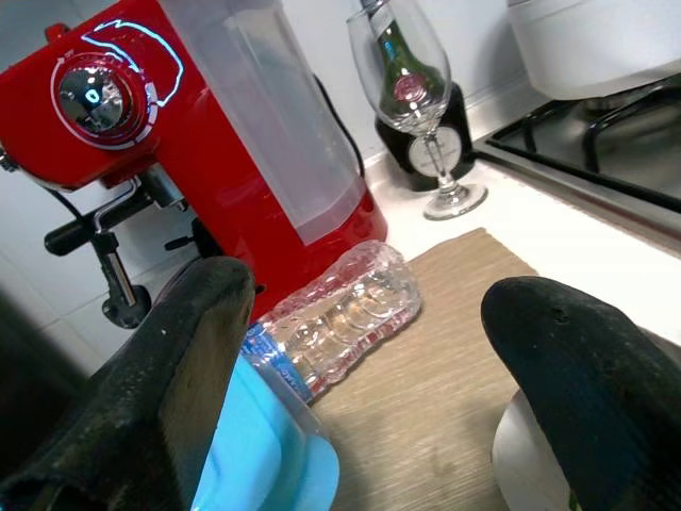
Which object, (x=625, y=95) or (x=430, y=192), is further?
(x=430, y=192)

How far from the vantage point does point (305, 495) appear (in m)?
0.140

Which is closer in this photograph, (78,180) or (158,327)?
(158,327)

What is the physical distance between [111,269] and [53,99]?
14.8 centimetres

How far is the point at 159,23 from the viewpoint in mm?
295

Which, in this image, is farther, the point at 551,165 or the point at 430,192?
the point at 430,192

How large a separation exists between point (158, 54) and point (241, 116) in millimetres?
69

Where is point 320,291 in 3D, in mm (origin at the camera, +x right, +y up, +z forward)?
(-14, -28, 289)

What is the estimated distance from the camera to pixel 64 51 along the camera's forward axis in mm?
295

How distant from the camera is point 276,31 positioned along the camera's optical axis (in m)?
0.336

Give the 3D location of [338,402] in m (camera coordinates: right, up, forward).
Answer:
(-0.002, -0.091, 0.255)

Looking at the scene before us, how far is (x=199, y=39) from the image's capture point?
0.305 meters

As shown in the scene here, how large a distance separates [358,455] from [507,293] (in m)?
0.158

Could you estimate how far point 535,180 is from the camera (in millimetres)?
387

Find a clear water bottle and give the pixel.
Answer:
(341, 314)

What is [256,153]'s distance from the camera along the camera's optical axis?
1.111 feet

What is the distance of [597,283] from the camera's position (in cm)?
24.7

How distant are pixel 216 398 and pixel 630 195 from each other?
0.310 m
